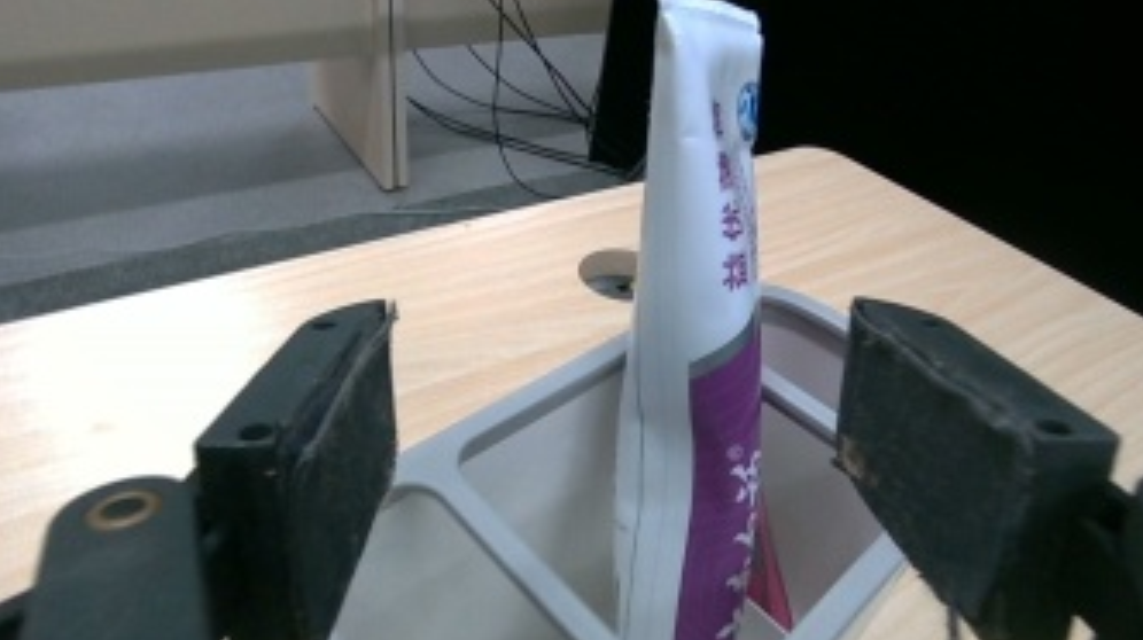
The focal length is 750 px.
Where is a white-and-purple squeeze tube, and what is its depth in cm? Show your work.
Pixel: (700, 349)
Edge pixels: (630, 341), (758, 347)
Size in the image = sqrt((758 - 630)**2 + (347 - 341)**2) = 128 px
Actual size ~ 2.7 cm
Depth = focal length * actual size / size in the image = 750 * 2.7 / 128 = 15.8 cm
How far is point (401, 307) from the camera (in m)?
0.368
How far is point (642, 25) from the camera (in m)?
1.456
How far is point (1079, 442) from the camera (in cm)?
6.4
